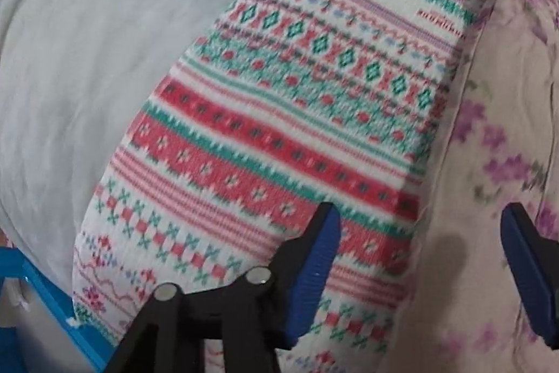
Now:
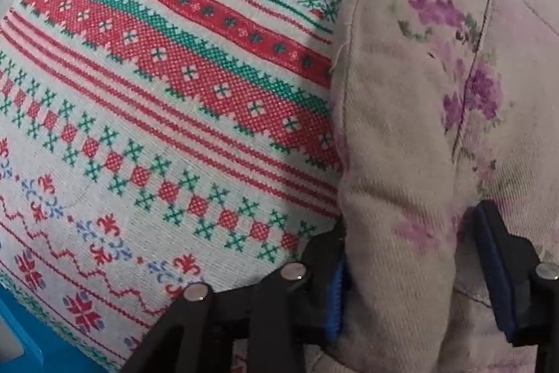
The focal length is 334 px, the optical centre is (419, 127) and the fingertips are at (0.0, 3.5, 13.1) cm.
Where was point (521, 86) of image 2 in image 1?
out of view
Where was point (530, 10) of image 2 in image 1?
out of view
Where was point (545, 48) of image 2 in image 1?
out of view
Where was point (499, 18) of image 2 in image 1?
out of view
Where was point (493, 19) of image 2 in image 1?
[557, 160]
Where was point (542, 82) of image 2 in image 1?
out of view
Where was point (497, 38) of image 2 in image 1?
out of view
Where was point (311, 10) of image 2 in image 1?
[405, 155]
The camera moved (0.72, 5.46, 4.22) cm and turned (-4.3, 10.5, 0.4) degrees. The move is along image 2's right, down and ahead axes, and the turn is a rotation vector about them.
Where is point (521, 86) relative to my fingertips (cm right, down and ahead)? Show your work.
Same point in image 1: out of view, so can't triangulate
Estimated depth ≈ 13.8 cm
Right of the camera ≈ 4.4 cm
Down from the camera ≈ -1.8 cm
From the fingertips = (right, down, depth) - fingertips = (4.4, -1.8, 13.8) - (0.0, 3.5, 13.1) = (4.4, -5.3, 0.7) cm
If I closed now, would that point be between the fingertips? no
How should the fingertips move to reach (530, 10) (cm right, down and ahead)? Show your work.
Same point in image 1: out of view, so can't triangulate
Estimated depth ≈ 16.7 cm
Right of the camera ≈ 6.1 cm
Down from the camera ≈ -6.4 cm
From the fingertips = (right, down, depth) - fingertips = (6.1, -6.4, 16.7) - (0.0, 3.5, 13.1) = (6.1, -9.9, 3.6) cm
If I closed now, would that point be between the fingertips? no
